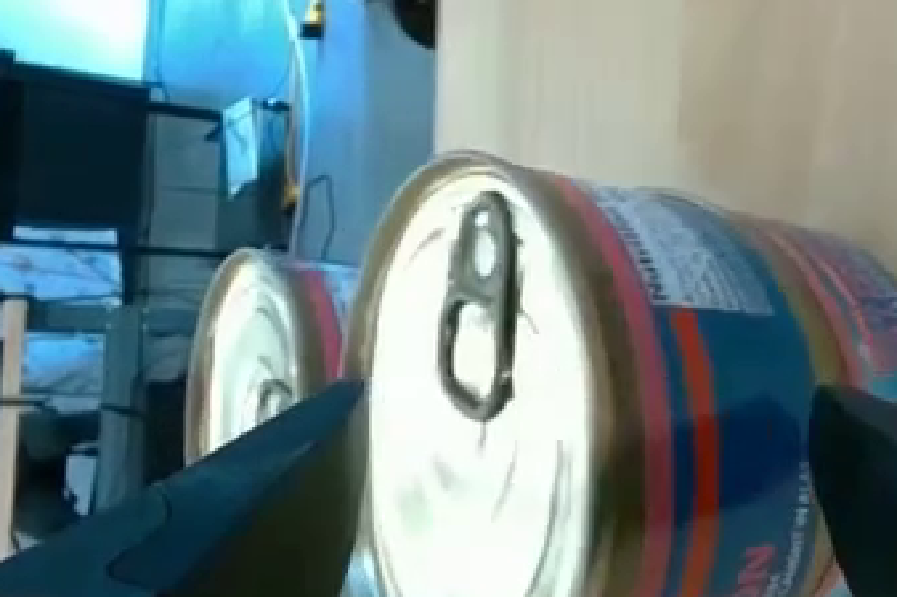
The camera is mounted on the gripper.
(1) How far should I advance the hand so its fingertips are level with the tin located at (279, 298)?
(1) 5.4 cm
(2) 2.4 cm
(3) 8.1 cm
(4) 3.6 cm
Solution: 3
(2) Should the end effector go left or right so it's aligned with the tin located at (279, 298)?
(1) right
(2) left
Solution: 2
